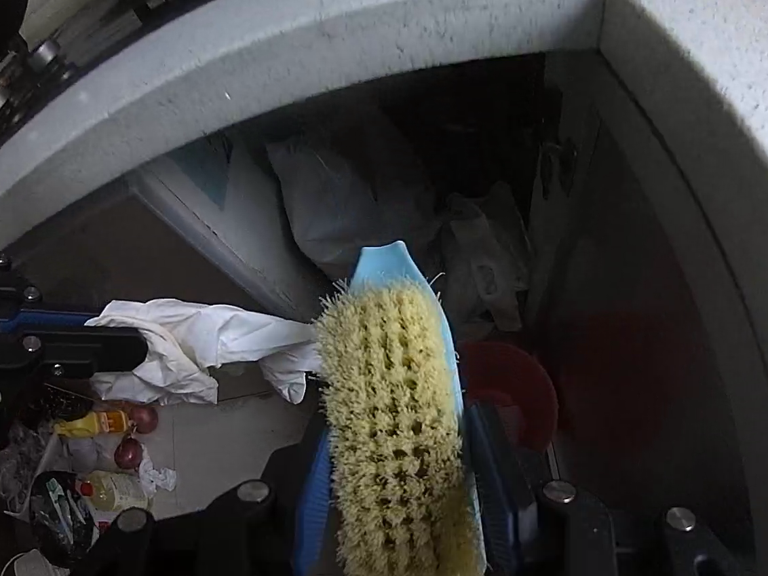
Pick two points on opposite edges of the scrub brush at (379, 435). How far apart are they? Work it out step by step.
Actual size ≈ 3.2 cm
Edges: (329, 443), (458, 424)
Apparent size = √((458 - 329)² + (443 - 424)²) = 130 px
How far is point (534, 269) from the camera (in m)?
0.528
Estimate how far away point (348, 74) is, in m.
0.181
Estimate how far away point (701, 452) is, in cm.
17.1
